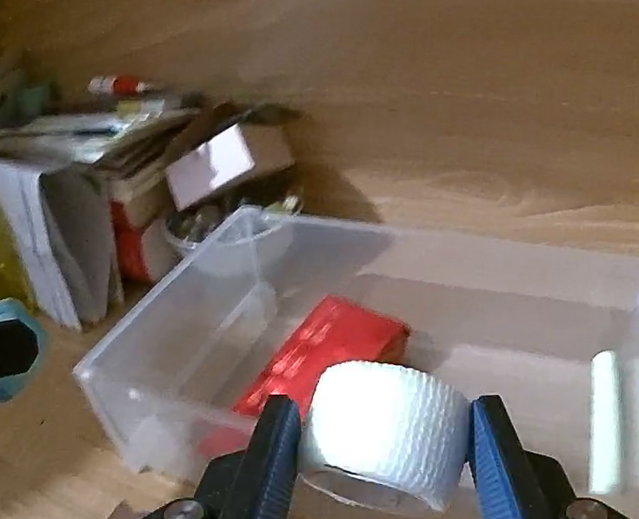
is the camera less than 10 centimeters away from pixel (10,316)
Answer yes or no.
No
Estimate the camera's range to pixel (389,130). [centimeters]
39.1 centimeters.
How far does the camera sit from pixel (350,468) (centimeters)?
9.9 centimeters from the camera.
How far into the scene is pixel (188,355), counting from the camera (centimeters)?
I'd estimate 30.5 centimeters.
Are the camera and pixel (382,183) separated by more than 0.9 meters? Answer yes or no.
No
